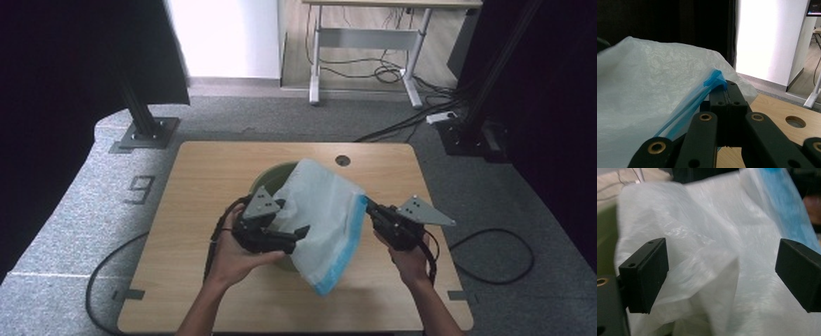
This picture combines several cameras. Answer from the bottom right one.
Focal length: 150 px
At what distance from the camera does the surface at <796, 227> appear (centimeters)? Looking through the camera, the surface at <796, 227> is about 17.0 cm away.
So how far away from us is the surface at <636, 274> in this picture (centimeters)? The distance from the camera to the surface at <636, 274> is 7.2 cm.
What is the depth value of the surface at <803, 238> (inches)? The distance between the lens and the surface at <803, 238> is 6.5 in.
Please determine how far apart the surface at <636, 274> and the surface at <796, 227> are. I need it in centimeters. Taking depth into account, the surface at <636, 274> and the surface at <796, 227> are 17.0 cm apart.
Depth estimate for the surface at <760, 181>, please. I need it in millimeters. Seen from the camera, the surface at <760, 181> lies at a depth of 178 mm.
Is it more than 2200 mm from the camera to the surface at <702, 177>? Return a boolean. false
